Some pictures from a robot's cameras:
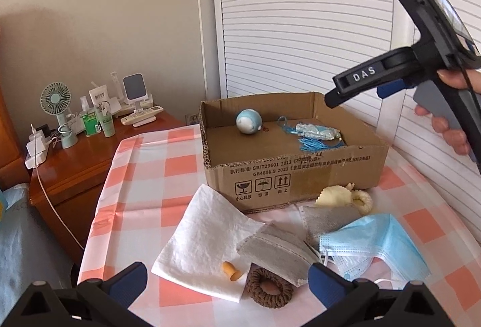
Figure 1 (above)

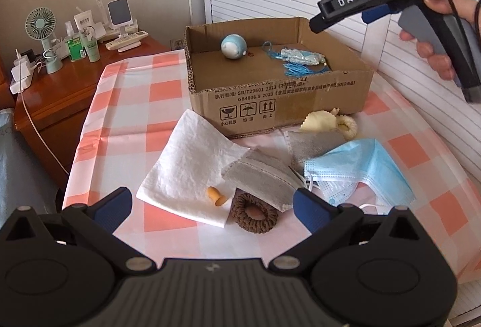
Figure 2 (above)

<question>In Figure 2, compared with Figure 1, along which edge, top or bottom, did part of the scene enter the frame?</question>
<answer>bottom</answer>
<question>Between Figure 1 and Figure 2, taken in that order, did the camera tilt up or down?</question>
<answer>down</answer>
